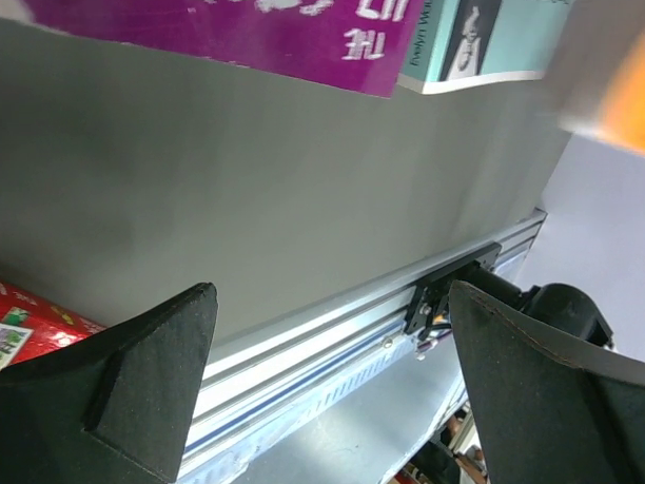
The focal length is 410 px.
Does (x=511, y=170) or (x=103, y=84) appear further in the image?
(x=511, y=170)

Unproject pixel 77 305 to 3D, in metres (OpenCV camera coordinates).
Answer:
(-0.091, 0.023, 0.153)

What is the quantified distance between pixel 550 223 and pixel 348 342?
1.682ft

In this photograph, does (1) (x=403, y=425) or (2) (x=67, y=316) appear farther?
(1) (x=403, y=425)

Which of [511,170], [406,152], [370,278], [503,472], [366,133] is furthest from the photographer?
[511,170]

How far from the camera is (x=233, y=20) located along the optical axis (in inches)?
3.27

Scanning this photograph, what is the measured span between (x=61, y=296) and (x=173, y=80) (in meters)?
0.086

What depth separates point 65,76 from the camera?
0.115 metres

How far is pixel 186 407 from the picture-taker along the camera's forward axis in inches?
4.73

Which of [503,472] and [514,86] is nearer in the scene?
[503,472]

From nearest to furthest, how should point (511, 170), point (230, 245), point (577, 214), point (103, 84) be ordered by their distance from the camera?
point (103, 84) < point (230, 245) < point (511, 170) < point (577, 214)

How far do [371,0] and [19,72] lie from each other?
3.78 inches

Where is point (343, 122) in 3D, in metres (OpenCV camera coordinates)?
(0.010, -0.060, 0.207)

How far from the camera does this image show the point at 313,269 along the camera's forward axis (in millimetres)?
257

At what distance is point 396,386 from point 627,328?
0.419m

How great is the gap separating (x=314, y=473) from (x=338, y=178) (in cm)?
38.0

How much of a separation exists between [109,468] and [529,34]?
29.1cm

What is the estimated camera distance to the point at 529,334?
0.092 m

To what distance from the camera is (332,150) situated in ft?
0.695

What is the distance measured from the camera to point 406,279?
1.229 feet

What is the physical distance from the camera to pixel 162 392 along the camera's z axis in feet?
0.342

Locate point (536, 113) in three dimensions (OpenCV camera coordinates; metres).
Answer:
(0.218, -0.131, 0.411)

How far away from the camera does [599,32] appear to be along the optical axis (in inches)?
16.91
